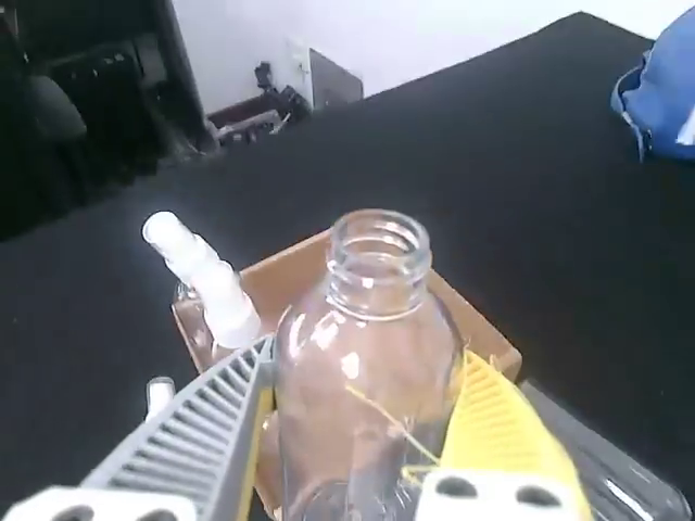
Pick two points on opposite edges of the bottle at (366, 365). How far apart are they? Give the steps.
Actual size: about 4.0 cm
Edges: (277, 365), (459, 365)
Size in the image = 459 - 277 = 182 px
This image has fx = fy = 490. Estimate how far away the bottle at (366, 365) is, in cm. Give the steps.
Depth = focal length * actual size / size in the image = 490 * 4.0 / 182 = 10.8 cm
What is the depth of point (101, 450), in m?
0.314
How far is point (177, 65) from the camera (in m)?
1.574
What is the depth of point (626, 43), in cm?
61.3
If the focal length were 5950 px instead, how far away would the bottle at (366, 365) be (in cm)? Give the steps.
Depth = focal length * actual size / size in the image = 5950 * 4.0 / 182 = 130.8 cm
